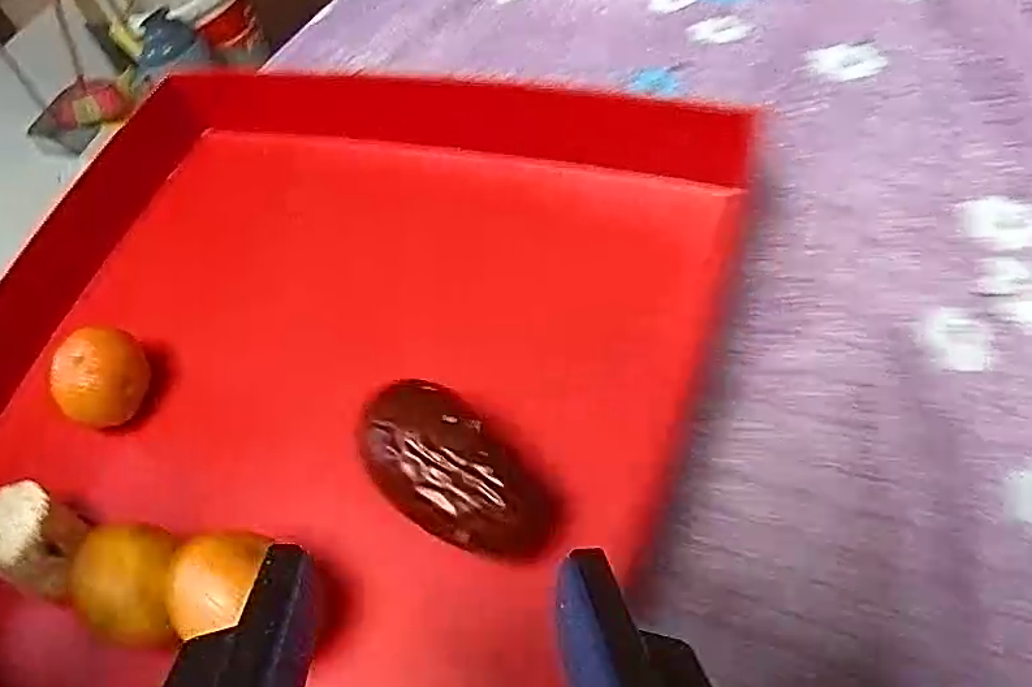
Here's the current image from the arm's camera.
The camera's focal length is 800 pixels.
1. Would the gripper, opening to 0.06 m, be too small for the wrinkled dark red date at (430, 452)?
No.
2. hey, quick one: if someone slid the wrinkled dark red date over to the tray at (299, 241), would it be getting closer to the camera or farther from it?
farther
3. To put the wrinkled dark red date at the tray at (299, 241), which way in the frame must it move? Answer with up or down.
up
